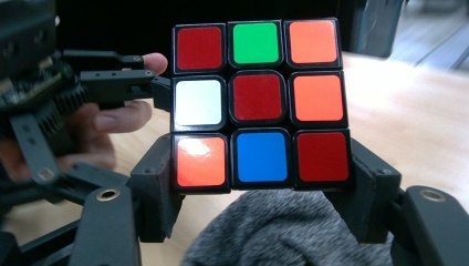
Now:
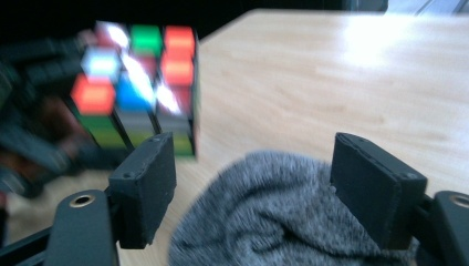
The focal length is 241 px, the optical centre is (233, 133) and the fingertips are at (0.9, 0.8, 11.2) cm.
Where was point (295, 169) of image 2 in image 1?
[318, 200]
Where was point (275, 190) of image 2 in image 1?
[298, 220]
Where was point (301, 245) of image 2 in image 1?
out of view
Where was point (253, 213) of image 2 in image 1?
[278, 241]
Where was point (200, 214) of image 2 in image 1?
[217, 233]
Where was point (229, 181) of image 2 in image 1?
[250, 203]
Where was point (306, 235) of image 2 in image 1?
out of view
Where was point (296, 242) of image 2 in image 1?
out of view
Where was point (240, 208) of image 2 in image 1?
[261, 234]
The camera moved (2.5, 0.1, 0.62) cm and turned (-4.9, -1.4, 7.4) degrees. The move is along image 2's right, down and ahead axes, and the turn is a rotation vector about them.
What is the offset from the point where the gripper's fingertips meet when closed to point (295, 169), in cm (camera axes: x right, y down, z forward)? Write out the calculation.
In image 1: (318, 200)
Lens distortion: small
With the camera's turn undone = (318, 200) rotated by (4.9, 1.4, -7.4) degrees = (330, 167)
Parallax in x = 330 - 295 = 35 px
Pixels from centre = 330 - 233 = 97 px
Depth = (focal length * move right - pixels from centre * move ahead) / parallax = (241 * 2.5 - 97 * 0.62) / 35 = (602.5 - 60.14) / 35 = 542.36 / 35 = 15.5 cm
Right of the camera = (x - centre x) * depth / focal length = (295 - 233) * 15.5 / 241 = 4.0 cm
Down from the camera = (y - centre y) * depth / focal length = (169 - 133) * 15.5 / 241 = 2.3 cm
Offset = (right, down, depth) - fingertips = (4.0, 2.3, 15.5) - (0.9, 0.8, 11.2) = (3.1, 1.5, 4.3) cm
Between the fingers? no
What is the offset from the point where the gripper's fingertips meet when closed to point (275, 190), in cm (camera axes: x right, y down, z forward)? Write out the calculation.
In image 1: (298, 220)
Lens distortion: small
With the camera's turn undone = (298, 220) rotated by (4.9, 1.4, -7.4) degrees = (312, 189)
Parallax in x = 312 - 275 = 37 px
Pixels from centre = 312 - 233 = 79 px
Depth = (focal length * move right - pixels from centre * move ahead) / parallax = (241 * 2.5 - 79 * 0.62) / 37 = (602.5 - 48.98) / 37 = 553.52 / 37 = 15.0 cm
Right of the camera = (x - centre x) * depth / focal length = (275 - 233) * 15.0 / 241 = 2.6 cm
Down from the camera = (y - centre y) * depth / focal length = (190 - 133) * 15.0 / 241 = 3.5 cm
Offset = (right, down, depth) - fingertips = (2.6, 3.5, 15.0) - (0.9, 0.8, 11.2) = (1.7, 2.7, 3.8) cm
Between the fingers? no
